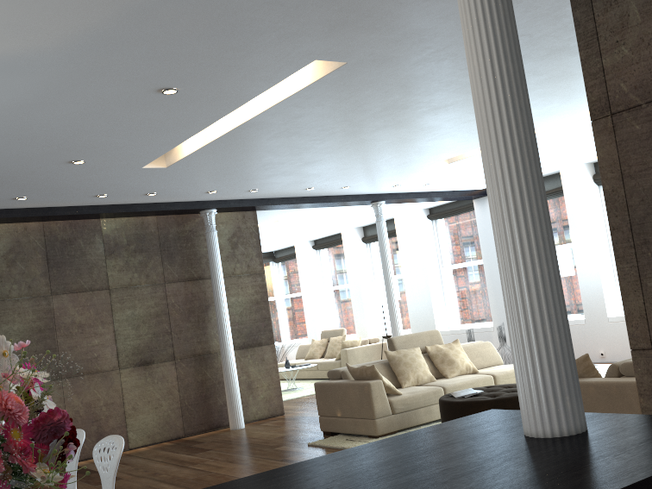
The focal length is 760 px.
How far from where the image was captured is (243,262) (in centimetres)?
1061

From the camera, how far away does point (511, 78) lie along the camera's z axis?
7.39ft

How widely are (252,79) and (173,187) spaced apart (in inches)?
146

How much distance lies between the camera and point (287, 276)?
19.0 m

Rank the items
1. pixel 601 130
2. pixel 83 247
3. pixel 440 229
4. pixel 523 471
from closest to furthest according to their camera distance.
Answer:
pixel 523 471, pixel 601 130, pixel 83 247, pixel 440 229

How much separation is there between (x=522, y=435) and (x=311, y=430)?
6.87 m

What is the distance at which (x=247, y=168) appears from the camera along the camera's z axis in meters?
8.24

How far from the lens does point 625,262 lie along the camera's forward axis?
3.33m

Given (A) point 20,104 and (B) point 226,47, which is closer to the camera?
(B) point 226,47

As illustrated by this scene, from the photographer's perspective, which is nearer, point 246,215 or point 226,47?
point 226,47

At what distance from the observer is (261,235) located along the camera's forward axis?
15187 millimetres

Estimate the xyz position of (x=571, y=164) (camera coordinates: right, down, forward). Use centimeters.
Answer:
(371, -121, 1179)

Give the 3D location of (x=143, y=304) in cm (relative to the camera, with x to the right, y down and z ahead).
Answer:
(-233, 77, 966)

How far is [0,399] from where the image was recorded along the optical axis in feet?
4.26

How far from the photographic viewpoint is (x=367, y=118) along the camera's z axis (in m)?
6.83

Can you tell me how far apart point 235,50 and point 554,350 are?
308cm

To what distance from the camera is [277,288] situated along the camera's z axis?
19.2 metres

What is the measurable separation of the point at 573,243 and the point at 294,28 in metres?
8.53

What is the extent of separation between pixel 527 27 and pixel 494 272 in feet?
27.8

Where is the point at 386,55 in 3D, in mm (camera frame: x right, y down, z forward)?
(404, -1262, 5157)

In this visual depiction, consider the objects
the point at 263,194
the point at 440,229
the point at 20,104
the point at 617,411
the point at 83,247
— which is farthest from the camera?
the point at 440,229

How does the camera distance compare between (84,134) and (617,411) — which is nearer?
(617,411)

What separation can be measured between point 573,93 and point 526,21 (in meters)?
2.38
